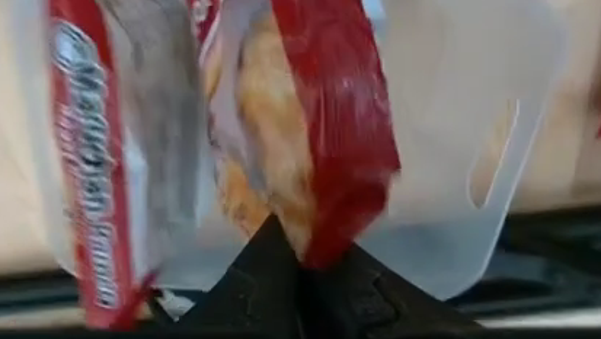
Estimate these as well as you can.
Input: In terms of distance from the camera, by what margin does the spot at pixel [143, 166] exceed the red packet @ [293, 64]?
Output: My estimate is 7.7 cm.
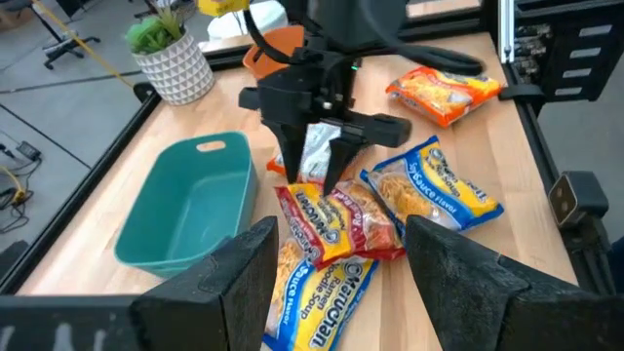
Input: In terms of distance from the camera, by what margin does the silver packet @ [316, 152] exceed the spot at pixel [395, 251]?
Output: My estimate is 12.0 cm.
